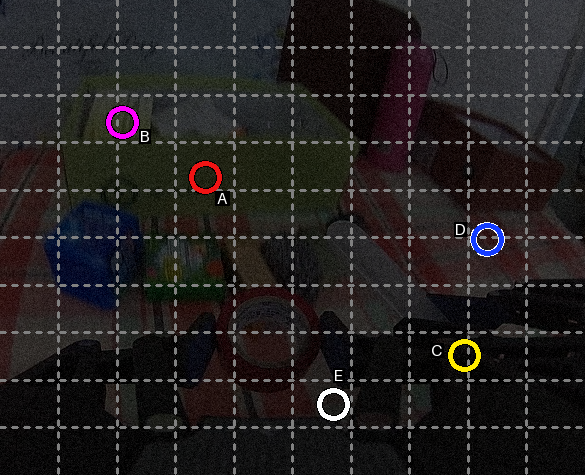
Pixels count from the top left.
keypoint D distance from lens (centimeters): 44.8
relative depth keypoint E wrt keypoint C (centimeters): 13.6
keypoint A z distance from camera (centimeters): 30.5
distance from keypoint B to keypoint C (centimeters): 34.0
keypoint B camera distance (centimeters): 30.7
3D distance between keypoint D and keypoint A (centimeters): 38.4
